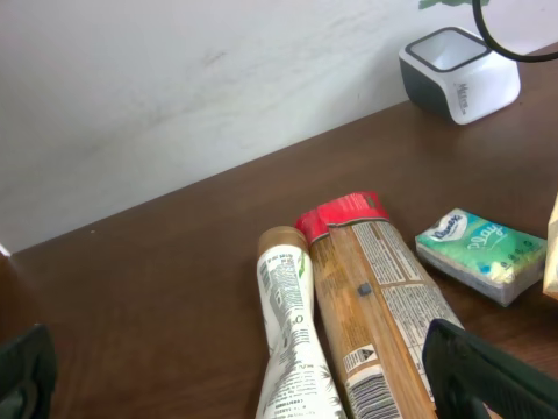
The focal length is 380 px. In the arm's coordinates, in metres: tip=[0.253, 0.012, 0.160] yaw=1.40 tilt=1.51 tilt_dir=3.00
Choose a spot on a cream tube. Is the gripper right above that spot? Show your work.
Cream tube: at (299, 389)
Spot straight below the gripper: below the image
Offset right in the image ≈ -0.016 m
Offset up in the image ≈ 0.070 m
Image right, in the arm's axes = (cos(yaw), sin(yaw)) = (cos(1.40), sin(1.40)) = (0.170, 0.985)
Image up, in the arm's axes = (-sin(yaw), cos(yaw)) = (-0.985, 0.170)
Move = offset right * image right + offset up * image up = -0.016 * (0.170, 0.985) + 0.070 * (-0.985, 0.170) = (-0.072, -0.004) m
Target = tip + move = (0.253, 0.012) + (-0.072, -0.004) = (0.181, 0.008) m
Length of the move = sqrt((-0.072)^2 + (-0.004)^2) = 0.072 m
Lined up (within 0.02 m)? 0.072 >= 0.02, so no
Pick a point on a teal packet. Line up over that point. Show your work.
Teal packet: at (481, 251)
Spot straight below the gripper: below the image
Offset right in the image ≈ 0.123 m
Offset up in the image ≈ 0.146 m
Image right, in the arm's axes = (cos(yaw), sin(yaw)) = (cos(1.40), sin(1.40)) = (0.170, 0.985)
Image up, in the arm's axes = (-sin(yaw), cos(yaw)) = (-0.985, 0.170)
Move = offset right * image right + offset up * image up = 0.123 * (0.170, 0.985) + 0.146 * (-0.985, 0.170) = (-0.123, 0.146) m
Target = tip + move = (0.253, 0.012) + (-0.123, 0.146) = (0.130, 0.158) m
Length of the move = sqrt((-0.123)^2 + 0.146^2) = 0.191 m
Already lined up (within 0.02 m)? 0.191 >= 0.02, so no
